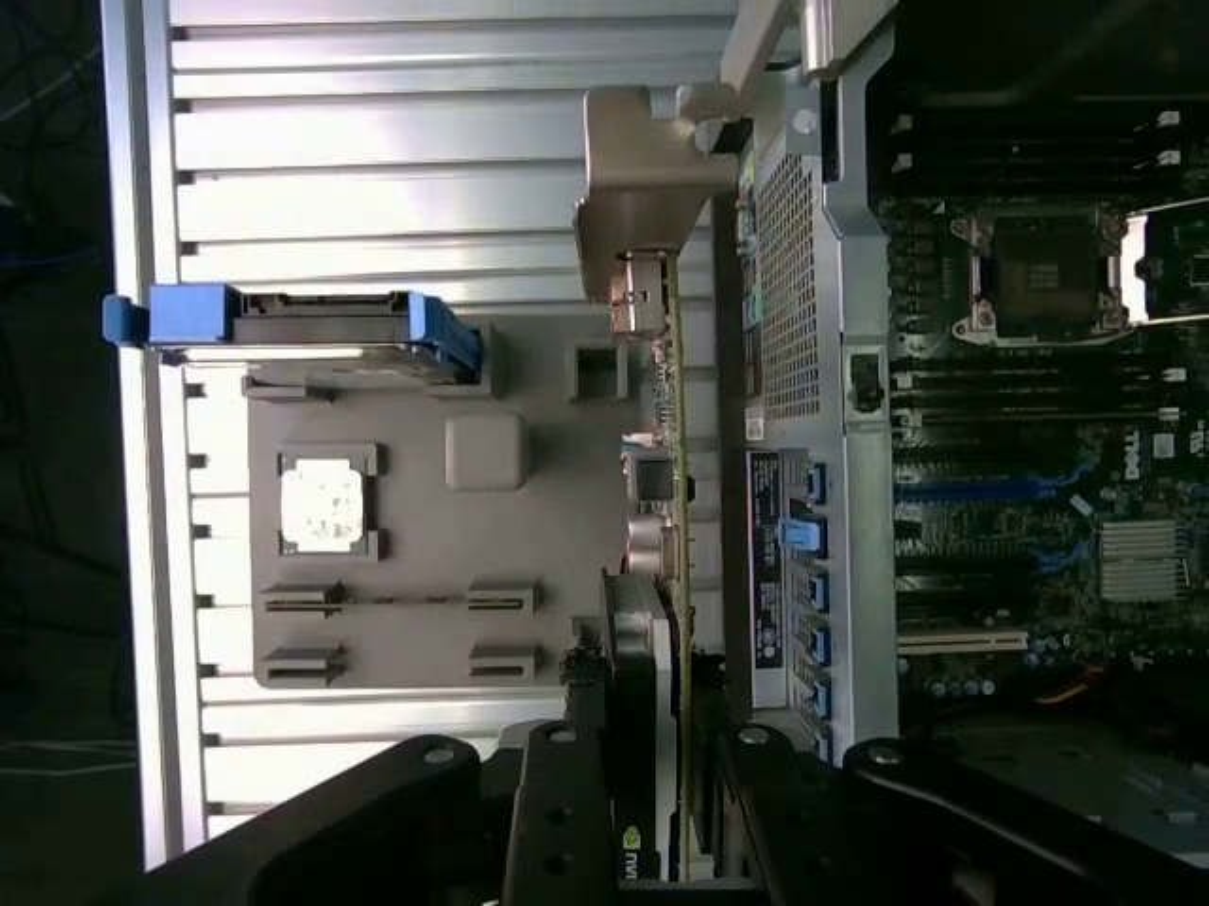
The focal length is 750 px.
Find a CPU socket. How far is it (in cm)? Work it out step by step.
Pixel: (1043, 265)
Edges: (972, 279), (1117, 276)
Span in pixels = √((1117 - 972)² + (279 - 276)²) = 145 px
Actual span ≈ 8.0 cm
Distance from the camera = focal length × actual span / span in pixels = 750 × 8.0 / 145 = 41.4 cm
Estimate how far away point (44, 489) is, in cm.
125.6
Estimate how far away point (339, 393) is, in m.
0.411
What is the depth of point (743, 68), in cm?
31.8
